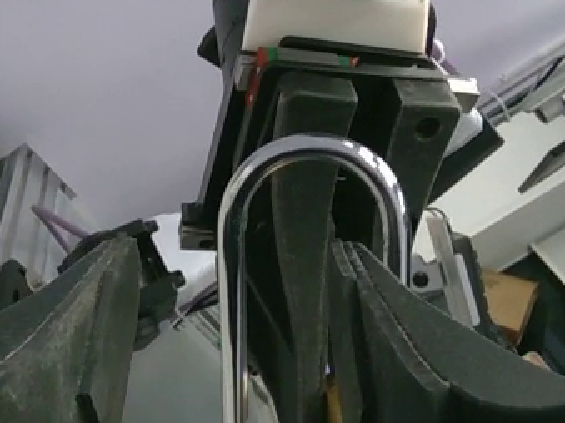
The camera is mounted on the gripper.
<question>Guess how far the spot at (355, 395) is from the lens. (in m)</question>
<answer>0.113 m</answer>
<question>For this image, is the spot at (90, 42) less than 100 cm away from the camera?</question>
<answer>Yes</answer>
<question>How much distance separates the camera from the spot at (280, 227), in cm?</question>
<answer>19.6 cm</answer>
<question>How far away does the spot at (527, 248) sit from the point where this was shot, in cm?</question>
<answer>325.6 cm</answer>
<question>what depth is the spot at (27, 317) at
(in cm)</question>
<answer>9.6 cm</answer>
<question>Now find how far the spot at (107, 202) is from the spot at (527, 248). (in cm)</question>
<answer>282.5 cm</answer>
